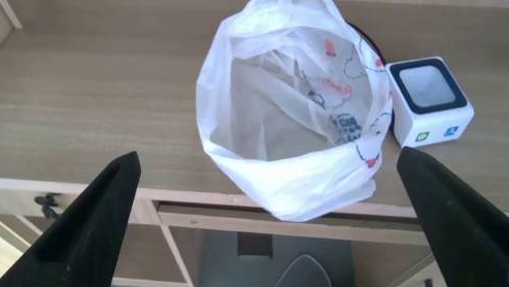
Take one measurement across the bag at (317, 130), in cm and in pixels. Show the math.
True size ≈ 29.3 cm
Opposite edges: (222, 23), (373, 192)
Apparent size = √((373 − 222)² + (192 − 23)²) = 227 px
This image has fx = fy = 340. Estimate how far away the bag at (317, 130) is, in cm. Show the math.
Depth = focal length × true size ÷ apparent size = 340 × 29.3 ÷ 227 = 43.9 cm
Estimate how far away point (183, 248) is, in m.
0.73
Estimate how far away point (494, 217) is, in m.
0.09
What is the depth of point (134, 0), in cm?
65.1
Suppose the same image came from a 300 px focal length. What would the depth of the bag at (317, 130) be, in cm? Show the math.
Depth = focal length × true size ÷ apparent size = 300 × 29.3 ÷ 227 = 38.7 cm
